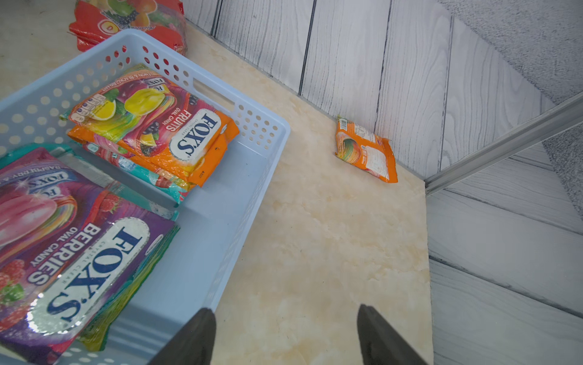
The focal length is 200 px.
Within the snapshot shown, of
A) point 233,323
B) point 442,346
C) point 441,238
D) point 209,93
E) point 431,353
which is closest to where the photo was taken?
point 233,323

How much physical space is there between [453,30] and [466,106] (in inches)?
5.66

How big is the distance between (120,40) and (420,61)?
0.491 metres

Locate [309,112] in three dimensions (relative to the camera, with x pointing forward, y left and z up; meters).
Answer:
(0.480, -0.052, 0.179)

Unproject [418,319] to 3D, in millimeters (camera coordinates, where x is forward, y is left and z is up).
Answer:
(372, -239, -211)

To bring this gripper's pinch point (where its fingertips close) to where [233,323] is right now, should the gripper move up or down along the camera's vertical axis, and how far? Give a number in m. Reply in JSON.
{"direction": "down", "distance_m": 0.101}

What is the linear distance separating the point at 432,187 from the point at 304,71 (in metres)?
0.447

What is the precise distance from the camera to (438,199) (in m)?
0.557

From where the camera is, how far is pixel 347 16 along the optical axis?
0.380 m

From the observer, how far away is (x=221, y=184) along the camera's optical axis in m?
0.322

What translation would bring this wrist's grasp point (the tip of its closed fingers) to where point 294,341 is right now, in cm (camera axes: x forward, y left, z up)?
(18.4, -0.9, -13.5)

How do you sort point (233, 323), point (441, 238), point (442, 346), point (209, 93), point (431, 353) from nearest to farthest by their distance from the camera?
point (233, 323), point (209, 93), point (431, 353), point (442, 346), point (441, 238)

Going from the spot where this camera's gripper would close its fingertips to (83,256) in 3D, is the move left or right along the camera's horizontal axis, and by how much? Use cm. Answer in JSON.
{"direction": "left", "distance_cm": 17.8}

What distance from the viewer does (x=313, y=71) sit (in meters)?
0.465

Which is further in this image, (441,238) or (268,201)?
(441,238)

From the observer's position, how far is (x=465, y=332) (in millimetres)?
380

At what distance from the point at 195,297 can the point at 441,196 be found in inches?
24.50

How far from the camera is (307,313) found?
0.985 feet

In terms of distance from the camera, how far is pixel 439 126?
1.514ft

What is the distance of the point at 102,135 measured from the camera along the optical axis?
23.7 cm

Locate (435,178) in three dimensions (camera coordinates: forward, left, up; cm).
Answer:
(54.7, -39.6, 4.1)

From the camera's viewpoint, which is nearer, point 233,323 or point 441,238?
point 233,323

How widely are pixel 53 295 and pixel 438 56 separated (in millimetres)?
600

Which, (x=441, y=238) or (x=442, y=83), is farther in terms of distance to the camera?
(x=441, y=238)

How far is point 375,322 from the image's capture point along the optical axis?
0.077m

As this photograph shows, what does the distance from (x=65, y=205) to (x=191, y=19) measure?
1.574 feet

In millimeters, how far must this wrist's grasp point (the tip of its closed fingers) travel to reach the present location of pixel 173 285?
211
